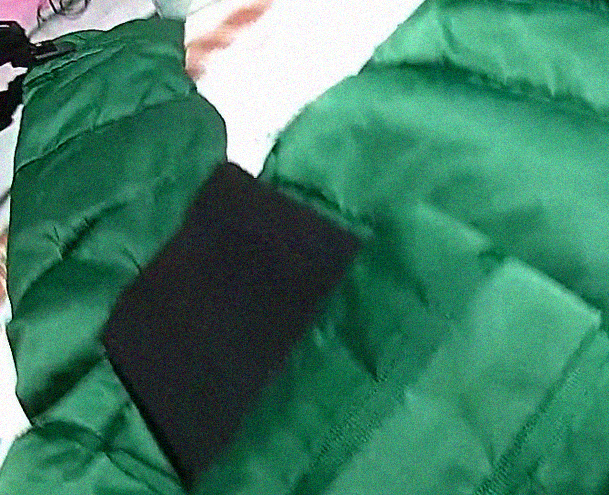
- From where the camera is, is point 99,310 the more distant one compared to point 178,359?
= yes
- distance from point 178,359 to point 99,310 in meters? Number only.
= 0.055
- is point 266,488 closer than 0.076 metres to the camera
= no
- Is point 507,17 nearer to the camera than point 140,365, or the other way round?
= point 140,365
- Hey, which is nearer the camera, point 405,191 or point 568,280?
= point 568,280
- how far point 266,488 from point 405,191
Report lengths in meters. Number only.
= 0.115
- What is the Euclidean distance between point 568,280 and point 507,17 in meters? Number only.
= 0.160
